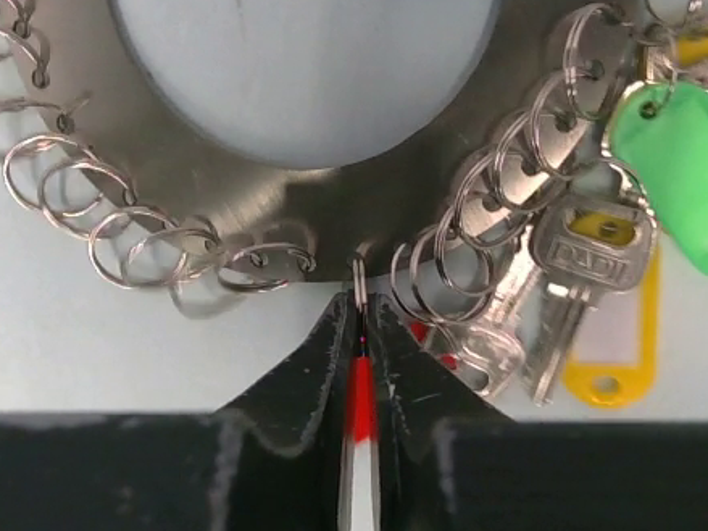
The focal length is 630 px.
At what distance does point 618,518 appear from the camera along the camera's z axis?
0.032 m

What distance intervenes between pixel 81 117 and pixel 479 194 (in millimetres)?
94

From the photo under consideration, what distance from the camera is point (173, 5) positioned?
0.139 metres

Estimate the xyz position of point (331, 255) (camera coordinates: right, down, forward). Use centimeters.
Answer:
(-0.5, -0.2, 14.9)

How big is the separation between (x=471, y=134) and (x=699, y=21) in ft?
0.169

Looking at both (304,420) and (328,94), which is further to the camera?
(328,94)

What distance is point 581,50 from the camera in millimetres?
127

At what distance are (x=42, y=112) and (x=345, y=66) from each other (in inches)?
2.86

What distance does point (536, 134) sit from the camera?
5.18 inches

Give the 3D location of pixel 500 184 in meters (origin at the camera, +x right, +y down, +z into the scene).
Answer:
(0.032, -0.018, 0.138)

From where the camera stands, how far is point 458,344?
0.152 m

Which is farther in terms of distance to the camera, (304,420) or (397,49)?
(397,49)

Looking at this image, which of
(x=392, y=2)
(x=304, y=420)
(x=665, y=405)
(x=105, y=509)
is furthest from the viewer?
(x=665, y=405)

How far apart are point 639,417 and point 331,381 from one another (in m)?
0.098

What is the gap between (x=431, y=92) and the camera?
13.7cm

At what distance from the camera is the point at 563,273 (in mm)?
144

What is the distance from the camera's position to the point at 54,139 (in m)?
0.149

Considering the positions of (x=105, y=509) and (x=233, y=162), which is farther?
(x=233, y=162)

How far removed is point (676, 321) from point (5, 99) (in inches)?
6.62

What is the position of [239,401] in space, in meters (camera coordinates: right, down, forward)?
(-0.016, 0.019, 0.088)

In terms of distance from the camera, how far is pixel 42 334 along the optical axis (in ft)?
0.554

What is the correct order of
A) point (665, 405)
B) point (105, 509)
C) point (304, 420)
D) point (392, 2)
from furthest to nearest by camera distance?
point (665, 405) > point (392, 2) > point (304, 420) > point (105, 509)

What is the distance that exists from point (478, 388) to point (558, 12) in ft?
0.288
